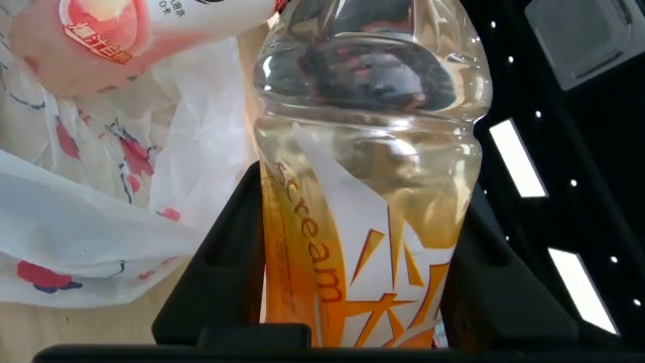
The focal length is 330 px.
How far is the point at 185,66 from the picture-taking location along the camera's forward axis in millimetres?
328

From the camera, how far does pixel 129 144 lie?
0.288 metres

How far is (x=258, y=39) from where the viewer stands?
1.650 feet

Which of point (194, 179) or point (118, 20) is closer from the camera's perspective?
point (118, 20)

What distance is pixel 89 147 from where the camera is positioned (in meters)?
0.235

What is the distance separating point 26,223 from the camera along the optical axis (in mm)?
134

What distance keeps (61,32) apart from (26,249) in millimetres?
139

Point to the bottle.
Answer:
(368, 182)

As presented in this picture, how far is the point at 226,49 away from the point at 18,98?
0.604ft

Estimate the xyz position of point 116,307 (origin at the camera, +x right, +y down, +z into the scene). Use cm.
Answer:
(-12.0, 7.3, 19.4)

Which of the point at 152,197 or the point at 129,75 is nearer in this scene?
the point at 129,75

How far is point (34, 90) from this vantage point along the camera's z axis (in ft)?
0.687

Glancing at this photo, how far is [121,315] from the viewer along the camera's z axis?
195 mm

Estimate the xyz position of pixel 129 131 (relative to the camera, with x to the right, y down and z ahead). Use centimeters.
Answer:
(-17.0, -4.5, 29.3)

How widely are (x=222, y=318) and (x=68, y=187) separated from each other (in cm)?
12.4

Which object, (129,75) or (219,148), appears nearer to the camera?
(129,75)

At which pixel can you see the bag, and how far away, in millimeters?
(91, 211), 157 millimeters

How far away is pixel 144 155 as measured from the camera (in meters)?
0.300

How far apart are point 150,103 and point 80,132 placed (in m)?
0.094
